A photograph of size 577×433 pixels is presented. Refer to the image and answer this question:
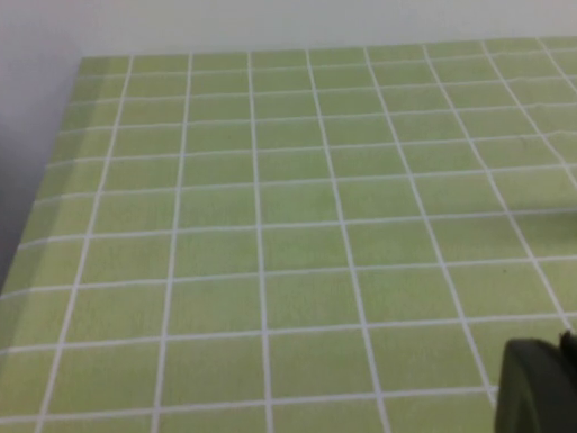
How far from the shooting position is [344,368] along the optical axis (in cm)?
31.0

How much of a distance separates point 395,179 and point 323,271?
0.094m

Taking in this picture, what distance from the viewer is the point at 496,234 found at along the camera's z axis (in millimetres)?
380

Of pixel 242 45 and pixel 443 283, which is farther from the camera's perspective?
pixel 242 45

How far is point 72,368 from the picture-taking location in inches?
12.27

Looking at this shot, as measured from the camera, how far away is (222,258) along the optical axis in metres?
0.366

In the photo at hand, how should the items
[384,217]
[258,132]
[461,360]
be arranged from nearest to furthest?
1. [461,360]
2. [384,217]
3. [258,132]

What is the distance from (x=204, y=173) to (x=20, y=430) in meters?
0.191

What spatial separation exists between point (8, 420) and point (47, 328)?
5.1cm

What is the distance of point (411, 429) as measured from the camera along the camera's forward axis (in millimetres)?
285

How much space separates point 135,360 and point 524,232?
22.0 centimetres

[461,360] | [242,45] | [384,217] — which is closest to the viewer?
[461,360]

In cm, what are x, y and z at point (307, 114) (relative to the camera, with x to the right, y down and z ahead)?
(1.4, -7.3, 48.0)

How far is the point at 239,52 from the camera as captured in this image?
21.82 inches

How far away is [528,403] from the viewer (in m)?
0.092

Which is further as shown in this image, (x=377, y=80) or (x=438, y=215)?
(x=377, y=80)

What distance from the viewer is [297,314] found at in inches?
13.18

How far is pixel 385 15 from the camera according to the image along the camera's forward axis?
1.776 feet

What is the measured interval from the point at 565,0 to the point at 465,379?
0.371 meters

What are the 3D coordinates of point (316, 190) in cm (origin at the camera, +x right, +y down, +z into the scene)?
(1.7, -1.6, 41.2)

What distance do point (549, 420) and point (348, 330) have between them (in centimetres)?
24.6

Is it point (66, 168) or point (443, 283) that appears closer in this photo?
point (443, 283)

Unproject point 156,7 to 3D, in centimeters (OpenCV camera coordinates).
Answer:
(-10.1, -16.1, 52.3)
